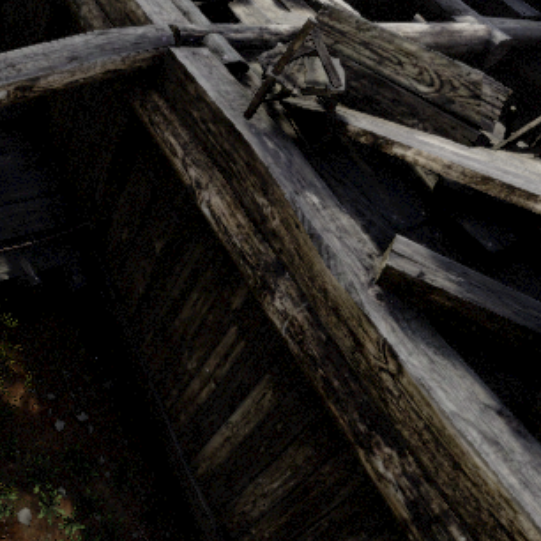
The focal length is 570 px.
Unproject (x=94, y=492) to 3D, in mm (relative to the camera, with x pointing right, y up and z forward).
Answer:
(-1703, -2041, 5540)

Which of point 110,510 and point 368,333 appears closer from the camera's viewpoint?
point 368,333

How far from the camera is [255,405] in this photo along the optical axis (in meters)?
4.62

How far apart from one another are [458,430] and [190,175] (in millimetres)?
2523

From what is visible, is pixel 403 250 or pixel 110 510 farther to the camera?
pixel 110 510

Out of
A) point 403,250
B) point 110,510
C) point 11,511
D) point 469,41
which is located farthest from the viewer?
point 469,41

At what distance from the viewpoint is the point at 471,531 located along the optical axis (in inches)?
131

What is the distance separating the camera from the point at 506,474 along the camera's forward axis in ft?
10.3

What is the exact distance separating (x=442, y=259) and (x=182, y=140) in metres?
2.16

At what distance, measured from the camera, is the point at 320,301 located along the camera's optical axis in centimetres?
380

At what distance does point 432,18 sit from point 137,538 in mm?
7305

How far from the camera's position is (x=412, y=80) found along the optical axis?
4757 millimetres

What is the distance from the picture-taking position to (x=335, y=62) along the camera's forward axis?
14.4ft

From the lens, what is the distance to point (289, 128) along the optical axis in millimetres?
4534

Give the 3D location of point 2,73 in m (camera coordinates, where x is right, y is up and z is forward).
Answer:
(-2.07, 1.52, 3.93)

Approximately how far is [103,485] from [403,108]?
443 centimetres

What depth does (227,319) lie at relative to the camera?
4699 mm

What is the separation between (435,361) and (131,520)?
3541 mm

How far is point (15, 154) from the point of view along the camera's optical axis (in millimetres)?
7209

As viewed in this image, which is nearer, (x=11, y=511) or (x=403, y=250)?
(x=403, y=250)

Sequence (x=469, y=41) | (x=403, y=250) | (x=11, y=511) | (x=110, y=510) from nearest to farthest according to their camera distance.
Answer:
(x=403, y=250), (x=11, y=511), (x=110, y=510), (x=469, y=41)

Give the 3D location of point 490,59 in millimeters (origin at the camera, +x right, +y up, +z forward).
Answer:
(2823, 2823, 7583)

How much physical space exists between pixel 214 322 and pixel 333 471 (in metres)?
1.44
